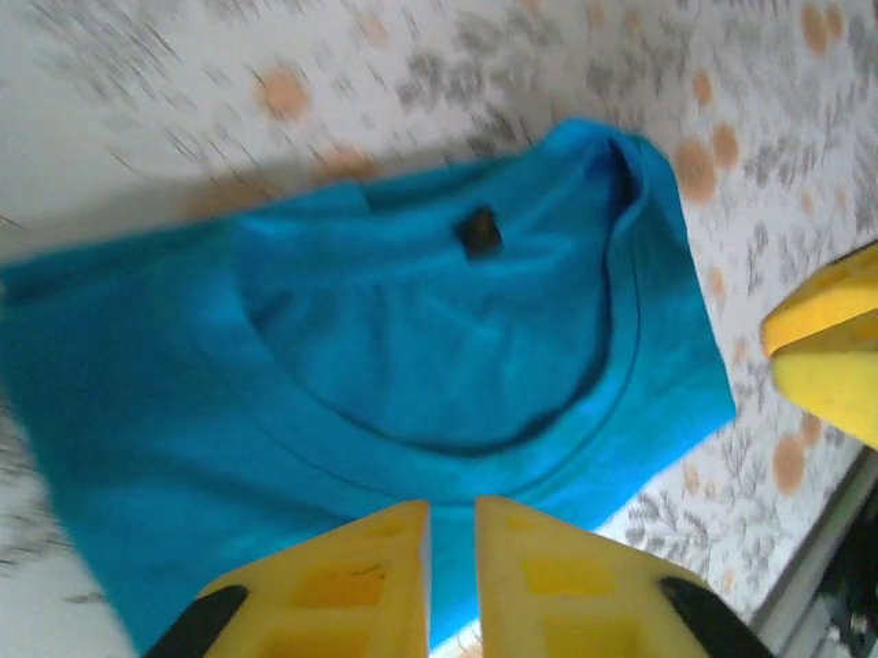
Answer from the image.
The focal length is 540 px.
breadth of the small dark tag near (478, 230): 0.014 m
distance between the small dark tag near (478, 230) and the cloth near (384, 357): 0.053 m
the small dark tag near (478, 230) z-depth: 0.181 m
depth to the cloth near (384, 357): 0.166 m
